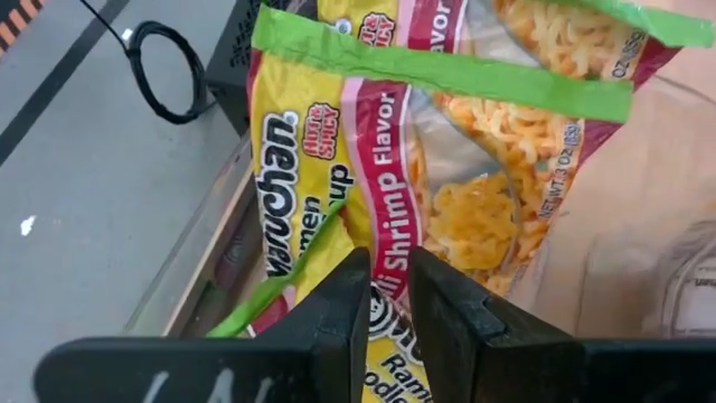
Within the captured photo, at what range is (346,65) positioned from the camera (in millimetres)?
117

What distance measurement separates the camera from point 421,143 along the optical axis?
11.8cm

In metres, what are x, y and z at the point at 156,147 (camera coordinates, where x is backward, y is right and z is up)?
(-1.150, -0.655, 0.185)

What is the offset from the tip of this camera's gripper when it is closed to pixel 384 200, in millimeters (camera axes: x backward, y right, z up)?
(-14, -2, 20)

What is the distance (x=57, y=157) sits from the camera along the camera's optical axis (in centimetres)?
114.3

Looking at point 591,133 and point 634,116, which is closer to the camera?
point 591,133

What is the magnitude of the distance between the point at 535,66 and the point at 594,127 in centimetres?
2.6

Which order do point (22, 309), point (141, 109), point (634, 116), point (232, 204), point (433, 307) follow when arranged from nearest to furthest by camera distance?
point (433, 307) < point (232, 204) < point (634, 116) < point (22, 309) < point (141, 109)

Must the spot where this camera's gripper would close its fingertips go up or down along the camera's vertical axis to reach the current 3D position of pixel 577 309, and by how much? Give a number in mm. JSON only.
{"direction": "down", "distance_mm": 39}

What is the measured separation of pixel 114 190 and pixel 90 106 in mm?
338

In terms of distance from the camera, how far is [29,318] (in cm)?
98.6

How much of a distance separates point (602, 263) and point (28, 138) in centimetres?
156.8

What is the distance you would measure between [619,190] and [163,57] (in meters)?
1.35

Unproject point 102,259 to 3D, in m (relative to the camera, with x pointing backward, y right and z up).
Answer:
(-1.037, -0.747, -0.156)

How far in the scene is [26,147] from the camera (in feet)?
3.78

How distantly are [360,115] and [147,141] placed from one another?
1.26 metres

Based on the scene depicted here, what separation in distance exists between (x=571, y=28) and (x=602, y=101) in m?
0.02

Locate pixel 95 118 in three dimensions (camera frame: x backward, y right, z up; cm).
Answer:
(-118.8, -87.9, 28.8)

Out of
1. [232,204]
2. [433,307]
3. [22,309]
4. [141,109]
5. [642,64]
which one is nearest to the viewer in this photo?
[433,307]

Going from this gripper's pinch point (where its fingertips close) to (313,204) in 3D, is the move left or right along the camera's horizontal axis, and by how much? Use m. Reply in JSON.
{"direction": "left", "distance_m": 0.027}

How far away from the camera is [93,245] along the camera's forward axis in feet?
3.45

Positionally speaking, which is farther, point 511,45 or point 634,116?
point 634,116

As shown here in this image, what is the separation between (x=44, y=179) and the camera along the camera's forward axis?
1118 millimetres

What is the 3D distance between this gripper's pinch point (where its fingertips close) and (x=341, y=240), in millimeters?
25

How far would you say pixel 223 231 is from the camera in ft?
0.61

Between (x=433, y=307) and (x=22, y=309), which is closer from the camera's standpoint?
(x=433, y=307)

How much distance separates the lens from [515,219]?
121mm
